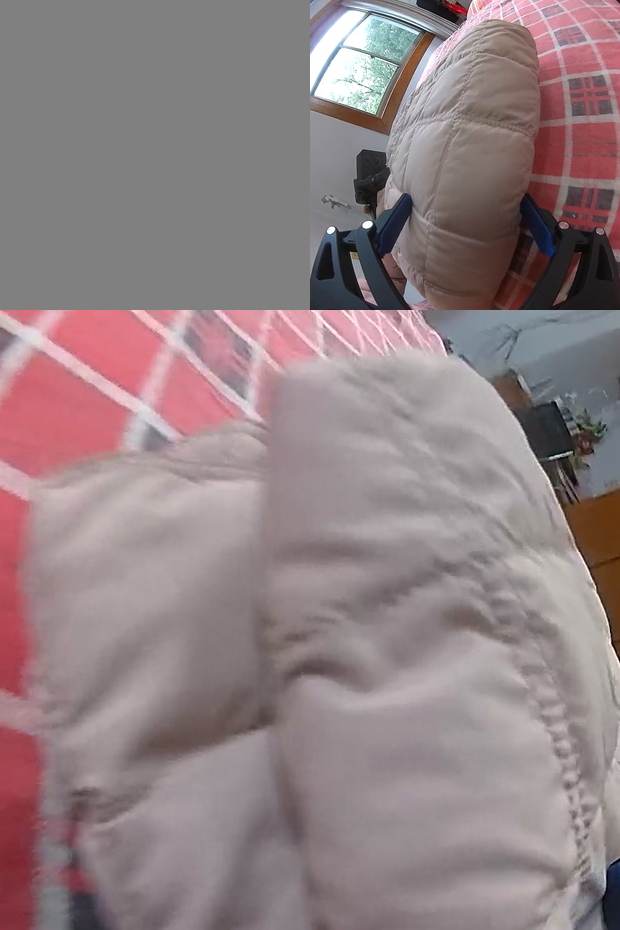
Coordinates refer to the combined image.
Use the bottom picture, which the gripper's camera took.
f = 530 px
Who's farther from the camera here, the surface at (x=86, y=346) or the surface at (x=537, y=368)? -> The surface at (x=537, y=368), I'd say.
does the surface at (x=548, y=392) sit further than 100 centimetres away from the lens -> Yes
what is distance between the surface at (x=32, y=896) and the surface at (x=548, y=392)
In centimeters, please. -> ~320.5 centimetres
